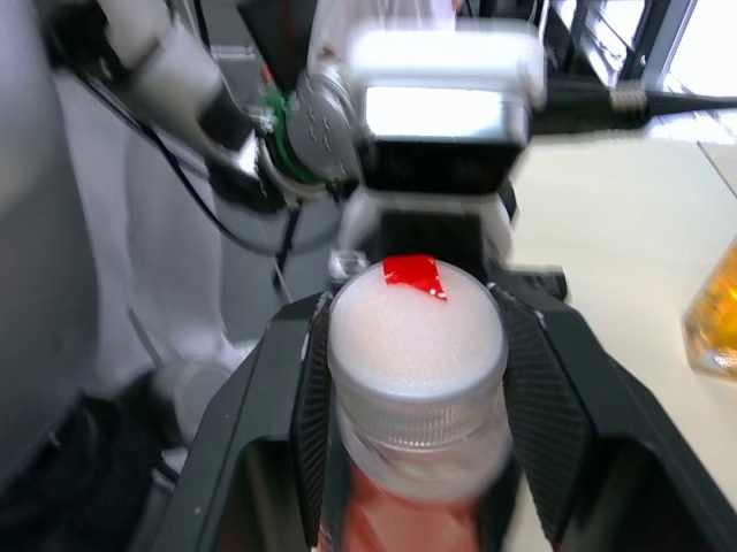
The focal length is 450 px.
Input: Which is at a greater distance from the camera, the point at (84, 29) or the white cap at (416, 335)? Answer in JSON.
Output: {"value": "point at (84, 29)"}
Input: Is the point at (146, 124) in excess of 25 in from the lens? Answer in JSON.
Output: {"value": false}
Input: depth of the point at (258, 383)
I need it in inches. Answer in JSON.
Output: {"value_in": 2.6}
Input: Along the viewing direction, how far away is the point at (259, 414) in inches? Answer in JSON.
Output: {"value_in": 2.4}
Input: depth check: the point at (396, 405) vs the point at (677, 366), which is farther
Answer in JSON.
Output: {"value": "point at (677, 366)"}
